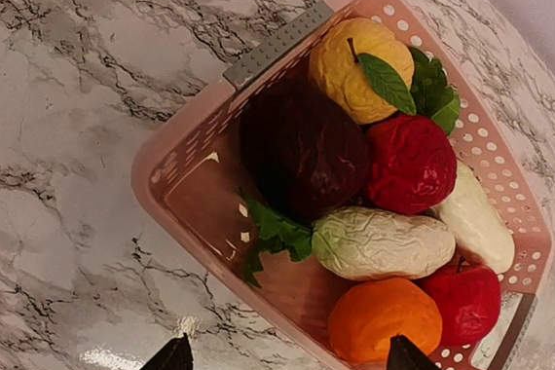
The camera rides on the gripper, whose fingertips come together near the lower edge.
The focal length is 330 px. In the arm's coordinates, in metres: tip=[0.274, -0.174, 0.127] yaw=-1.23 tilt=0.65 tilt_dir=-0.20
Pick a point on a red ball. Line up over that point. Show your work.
Red ball: pixel (412, 178)
Spot straight below the gripper: (220, 284)
Offset right in the image ≈ 0.109 m
Offset up in the image ≈ 0.068 m
Image right, in the arm's axes = (cos(yaw), sin(yaw)) = (cos(-1.23), sin(-1.23)) = (0.334, -0.942)
Image up, in the arm's axes = (-sin(yaw), cos(yaw)) = (0.942, 0.334)
Move = offset right × image right + offset up × image up = 0.109 × (0.334, -0.942) + 0.068 × (0.942, 0.334) = (0.100, -0.080) m
Goal = tip + move = (0.274, -0.174) + (0.100, -0.080) = (0.374, -0.254) m
Length of the move = √(0.100² + (-0.080)²) = 0.128 m
Already lined up (within 0.02 m)? 0.128 ≥ 0.02, so no
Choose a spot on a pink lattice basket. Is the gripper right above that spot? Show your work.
Pink lattice basket: pixel (203, 207)
Spot straight below the gripper: (220, 284)
Offset right in the image ≈ -0.011 m
Offset up in the image ≈ 0.052 m
Image right, in the arm's axes = (cos(yaw), sin(yaw)) = (cos(-1.23), sin(-1.23)) = (0.334, -0.942)
Image up, in the arm's axes = (-sin(yaw), cos(yaw)) = (0.942, 0.334)
Move = offset right × image right + offset up × image up = -0.011 × (0.334, -0.942) + 0.052 × (0.942, 0.334) = (0.045, 0.028) m
Goal = tip + move = (0.274, -0.174) + (0.045, 0.028) = (0.319, -0.146) m
Length of the move = √(0.045² + 0.028²) = 0.053 m
Lined up (within 0.02 m)? 0.053 ≥ 0.02, so no
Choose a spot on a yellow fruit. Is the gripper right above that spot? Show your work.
Yellow fruit: pixel (336, 75)
Spot straight below the gripper: (220, 284)
Offset right in the image ≈ 0.060 m
Offset up in the image ≈ 0.130 m
Image right, in the arm's axes = (cos(yaw), sin(yaw)) = (cos(-1.23), sin(-1.23)) = (0.334, -0.942)
Image up, in the arm's axes = (-sin(yaw), cos(yaw)) = (0.942, 0.334)
Move = offset right × image right + offset up × image up = 0.060 × (0.334, -0.942) + 0.130 × (0.942, 0.334) = (0.142, -0.013) m
Goal = tip + move = (0.274, -0.174) + (0.142, -0.013) = (0.416, -0.187) m
Length of the move = √(0.142² + (-0.013)²) = 0.143 m
Lined up (within 0.02 m)? 0.143 ≥ 0.02, so no
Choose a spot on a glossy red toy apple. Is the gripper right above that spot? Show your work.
Glossy red toy apple: pixel (464, 292)
Spot straight below the gripper: (220, 284)
Offset right in the image ≈ 0.165 m
Offset up in the image ≈ -0.015 m
Image right, in the arm's axes = (cos(yaw), sin(yaw)) = (cos(-1.23), sin(-1.23)) = (0.334, -0.942)
Image up, in the arm's axes = (-sin(yaw), cos(yaw)) = (0.942, 0.334)
Move = offset right × image right + offset up × image up = 0.165 × (0.334, -0.942) + (-0.015) × (0.942, 0.334) = (0.041, -0.160) m
Goal = tip + move = (0.274, -0.174) + (0.041, -0.160) = (0.315, -0.334) m
Length of the move = √(0.041² + (-0.160)²) = 0.165 m
Lined up (within 0.02 m)? 0.165 ≥ 0.02, so no
